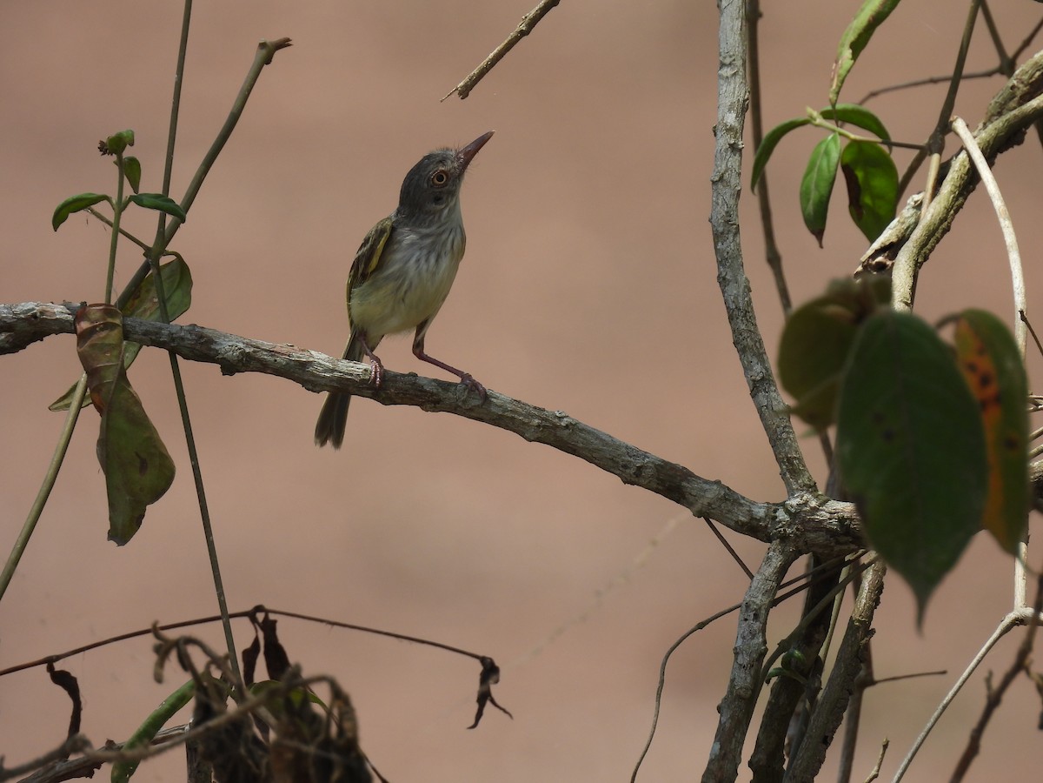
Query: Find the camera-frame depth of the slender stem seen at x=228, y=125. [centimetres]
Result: Approximately 51.1 centimetres.
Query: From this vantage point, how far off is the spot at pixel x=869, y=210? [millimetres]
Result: Approximately 553 millimetres.
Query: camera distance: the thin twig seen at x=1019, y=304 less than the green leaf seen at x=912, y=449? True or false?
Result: False.
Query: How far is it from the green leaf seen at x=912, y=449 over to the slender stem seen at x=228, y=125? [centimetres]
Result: Approximately 26.5 centimetres.
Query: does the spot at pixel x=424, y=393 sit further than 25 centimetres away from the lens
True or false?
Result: True.
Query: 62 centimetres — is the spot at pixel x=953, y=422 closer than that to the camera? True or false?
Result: True.
